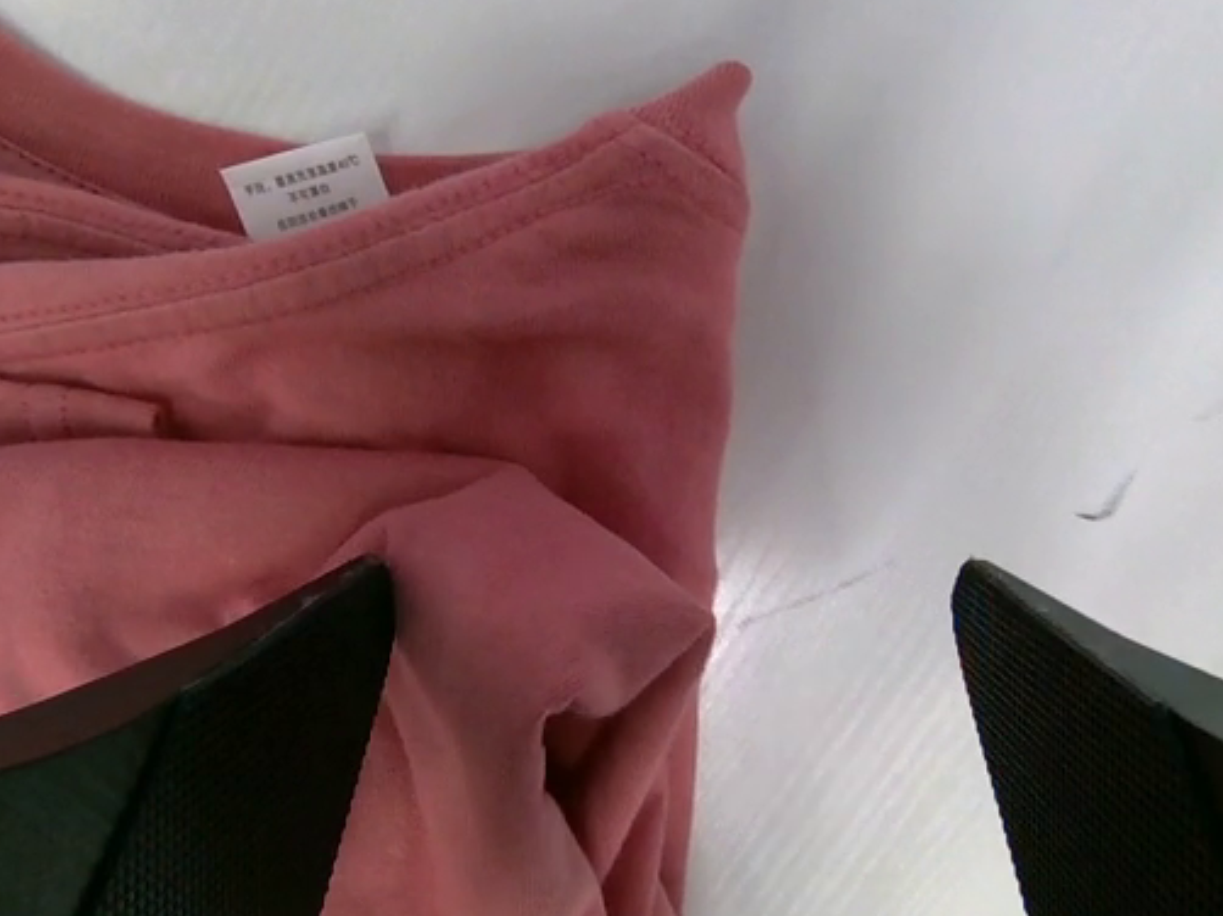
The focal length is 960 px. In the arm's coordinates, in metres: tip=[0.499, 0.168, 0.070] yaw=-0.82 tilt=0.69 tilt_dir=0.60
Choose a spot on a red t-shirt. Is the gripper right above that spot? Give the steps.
Red t-shirt: pixel (171, 415)
Spot straight below the gripper: (667, 576)
Error right in the image ≈ -0.079 m
Error up in the image ≈ 0.023 m
Image right, in the arm's axes = (cos(yaw), sin(yaw)) = (cos(-0.82), sin(-0.82)) = (0.682, -0.731)
Image up, in the arm's axes = (-sin(yaw), cos(yaw)) = (0.731, 0.682)
Move = error right * image right + error up * image up = -0.079 * (0.682, -0.731) + 0.023 * (0.731, 0.682) = (-0.037, 0.073) m
Target = tip + move = (0.499, 0.168) + (-0.037, 0.073) = (0.462, 0.241) m
Distance to move = sqrt((-0.037)^2 + 0.073^2) = 0.082 m
Lined up (within 0.02 m)? 0.082 >= 0.02, so no
